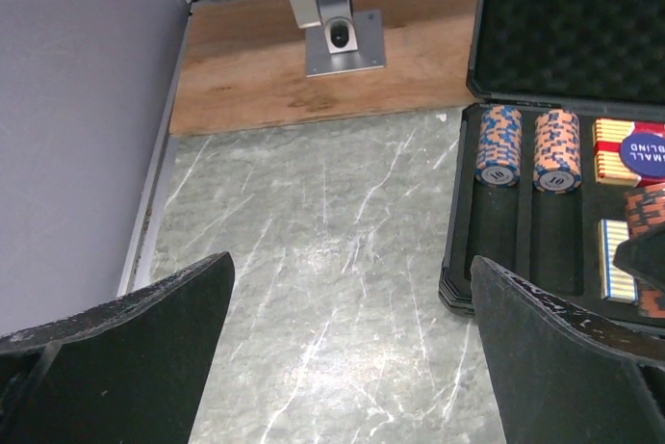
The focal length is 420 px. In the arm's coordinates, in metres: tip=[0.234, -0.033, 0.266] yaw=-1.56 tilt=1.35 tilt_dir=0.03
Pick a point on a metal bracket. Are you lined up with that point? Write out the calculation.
Metal bracket: pixel (343, 35)
Spot straight below the gripper: (388, 359)
Offset right in the image ≈ -0.044 m
Offset up in the image ≈ 0.352 m
Image right, in the arm's axes = (cos(yaw), sin(yaw)) = (cos(-1.56), sin(-1.56)) = (0.011, -1.000)
Image up, in the arm's axes = (-sin(yaw), cos(yaw)) = (1.000, 0.011)
Move = offset right · image right + offset up · image up = -0.044 · (0.011, -1.000) + 0.352 · (1.000, 0.011) = (0.352, 0.048) m
Target = tip + move = (0.234, -0.033) + (0.352, 0.048) = (0.586, 0.015) m
Length of the move = √(0.352² + 0.048²) = 0.355 m
Lined up (within 0.02 m)? 0.355 ≥ 0.02, so no
